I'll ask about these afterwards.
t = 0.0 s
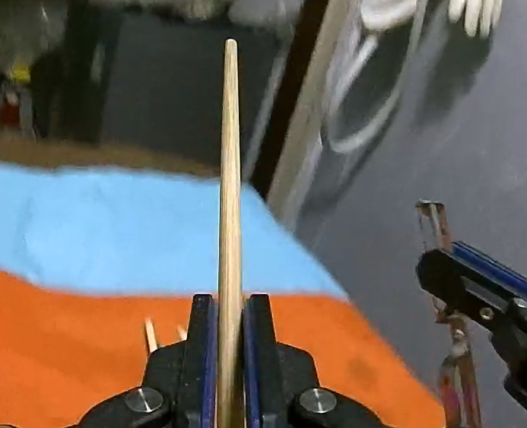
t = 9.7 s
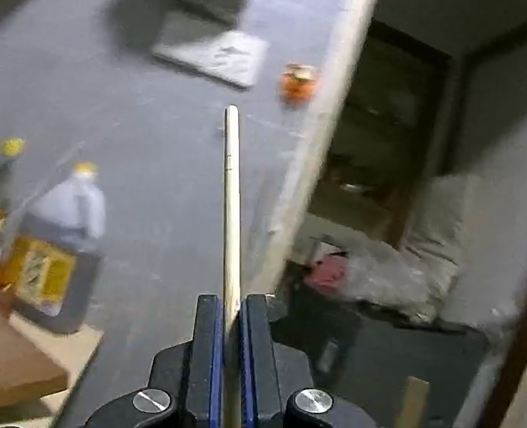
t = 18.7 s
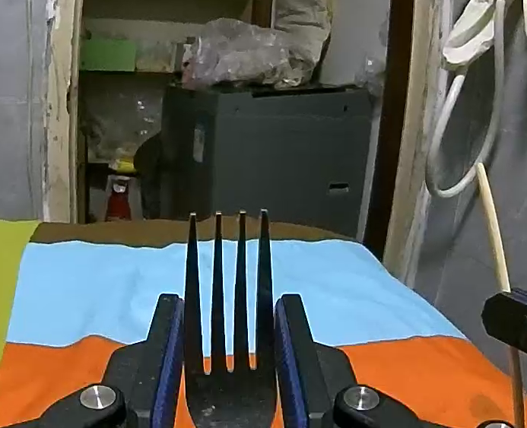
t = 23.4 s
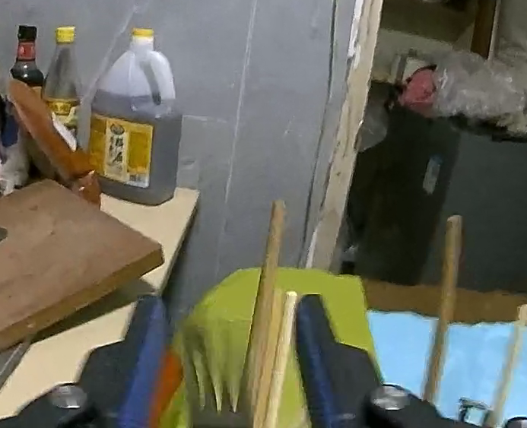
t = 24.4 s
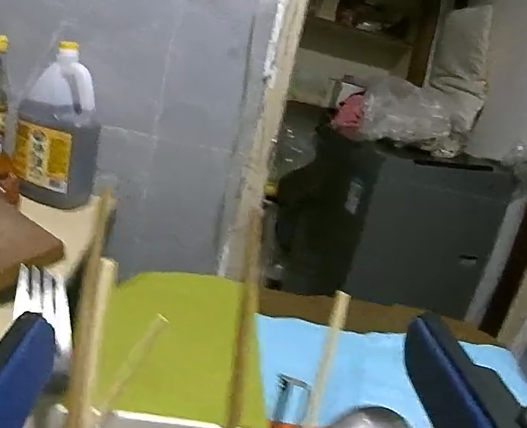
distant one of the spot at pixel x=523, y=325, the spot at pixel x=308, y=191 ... The spot at pixel x=308, y=191.
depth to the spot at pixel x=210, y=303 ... 51.4 cm.
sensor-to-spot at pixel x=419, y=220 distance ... 124.7 cm.
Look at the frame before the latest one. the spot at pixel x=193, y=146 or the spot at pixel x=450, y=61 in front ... The spot at pixel x=193, y=146.
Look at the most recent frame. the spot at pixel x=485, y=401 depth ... 7.8 cm.
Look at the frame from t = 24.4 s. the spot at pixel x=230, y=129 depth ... 75.9 cm.
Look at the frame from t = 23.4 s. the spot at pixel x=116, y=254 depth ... 42.1 cm.
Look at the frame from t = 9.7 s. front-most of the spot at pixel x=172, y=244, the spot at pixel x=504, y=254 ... The spot at pixel x=172, y=244.
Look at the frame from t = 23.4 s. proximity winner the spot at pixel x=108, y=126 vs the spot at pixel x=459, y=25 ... The spot at pixel x=108, y=126.
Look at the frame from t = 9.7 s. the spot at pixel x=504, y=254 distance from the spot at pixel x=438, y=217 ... 41.5 cm.
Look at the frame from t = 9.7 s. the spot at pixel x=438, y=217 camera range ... 178.9 cm.
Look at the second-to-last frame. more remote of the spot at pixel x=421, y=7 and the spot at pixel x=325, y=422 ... The spot at pixel x=421, y=7.
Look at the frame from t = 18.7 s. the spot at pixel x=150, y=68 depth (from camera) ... 182.9 cm.
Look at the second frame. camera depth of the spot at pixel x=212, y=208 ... 75.1 cm.
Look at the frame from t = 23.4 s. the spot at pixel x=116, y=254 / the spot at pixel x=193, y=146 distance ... 34.8 cm.
